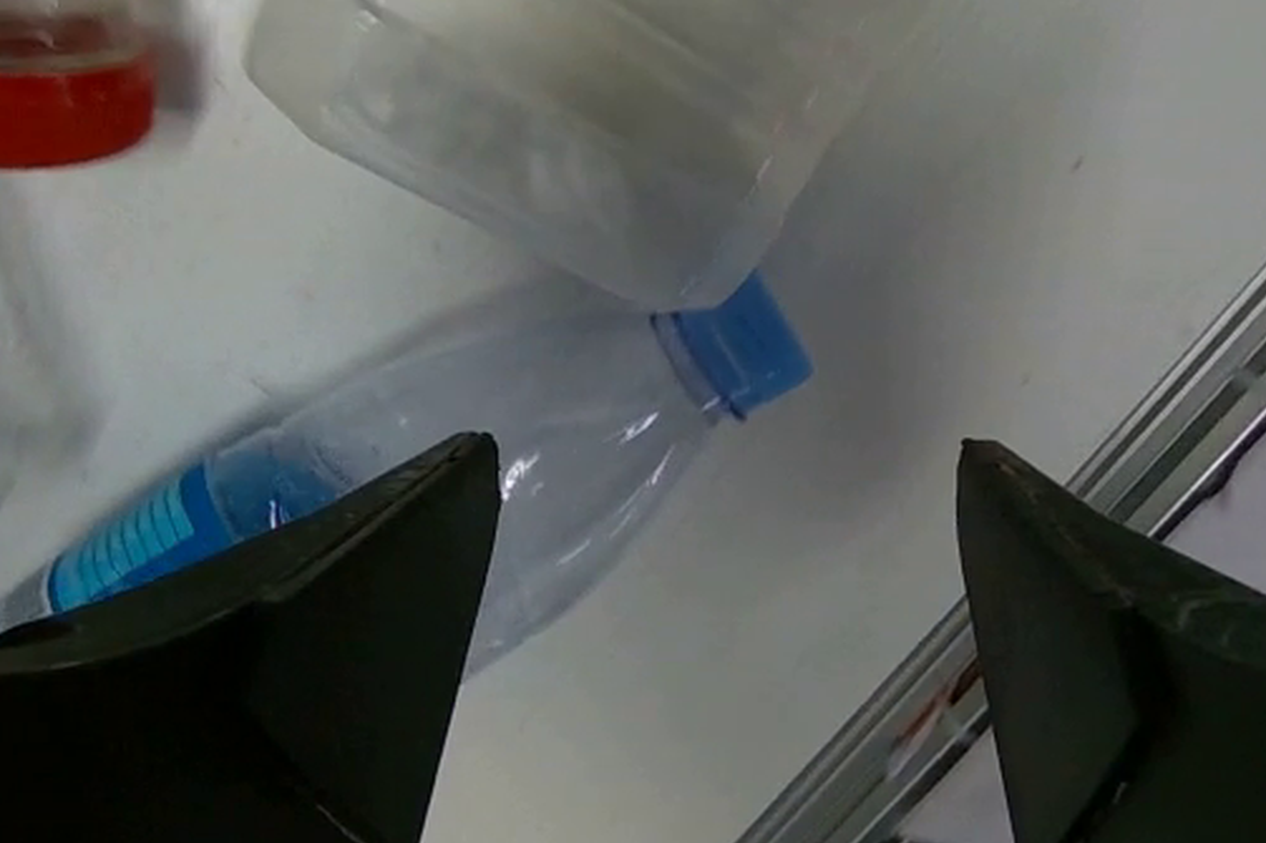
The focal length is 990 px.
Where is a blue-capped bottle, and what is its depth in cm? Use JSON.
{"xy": [602, 401], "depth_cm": 24.6}
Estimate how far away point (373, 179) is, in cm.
21.0
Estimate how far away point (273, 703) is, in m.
0.083
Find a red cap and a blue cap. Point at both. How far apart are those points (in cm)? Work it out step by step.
Red cap: pixel (41, 114), depth ≈ 16.2 cm
Blue cap: pixel (746, 351), depth ≈ 20.1 cm
Offset across the image ≈ 12.3 cm
Depth offset = 20.1 - 16.2 = 3.9 cm
Straight-line distance = √(offset across the image² + depth offset²) = √(12.3² + 3.9²) = 12.9 cm
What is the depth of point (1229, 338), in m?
0.276
